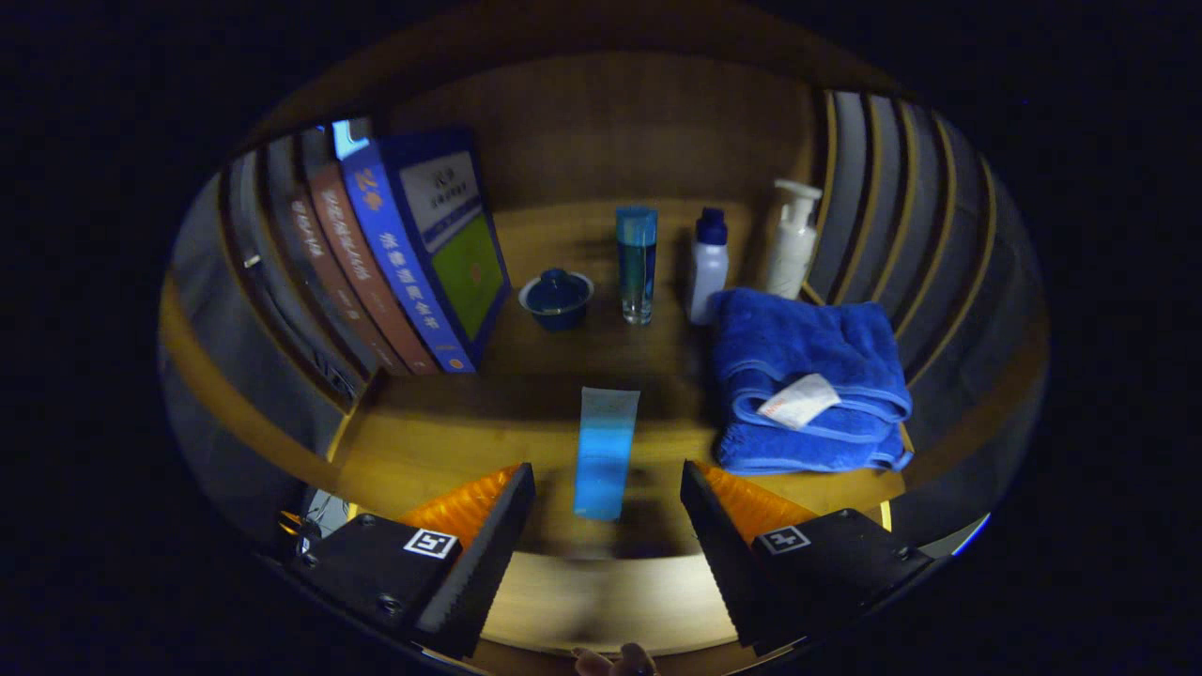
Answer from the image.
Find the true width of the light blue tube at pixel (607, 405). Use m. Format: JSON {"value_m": 0.036}
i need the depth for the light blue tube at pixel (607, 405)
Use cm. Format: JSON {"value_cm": 23.9}
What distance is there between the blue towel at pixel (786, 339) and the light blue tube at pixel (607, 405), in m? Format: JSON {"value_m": 0.146}
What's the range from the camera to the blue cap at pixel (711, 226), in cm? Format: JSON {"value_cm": 22.8}
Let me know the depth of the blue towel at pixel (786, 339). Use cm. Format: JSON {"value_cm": 18.3}
